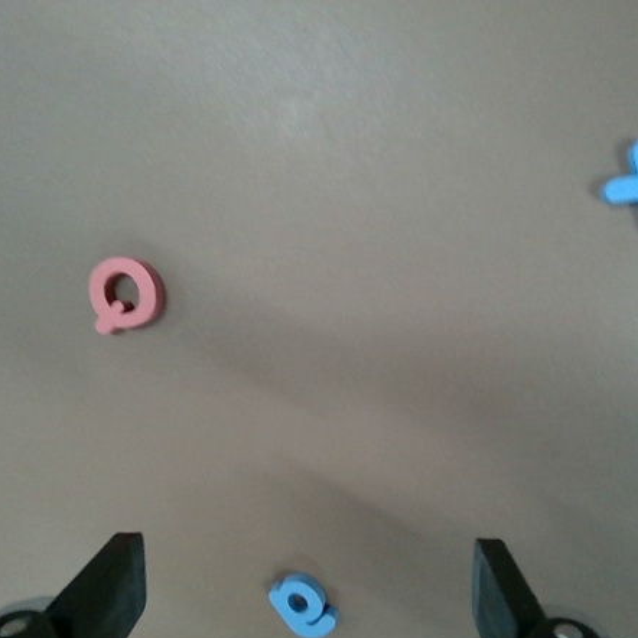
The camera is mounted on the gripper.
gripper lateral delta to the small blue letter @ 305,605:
Left: 1.0 centimetres
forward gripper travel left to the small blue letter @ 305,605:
11.0 centimetres
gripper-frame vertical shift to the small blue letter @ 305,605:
Down: 7.5 centimetres
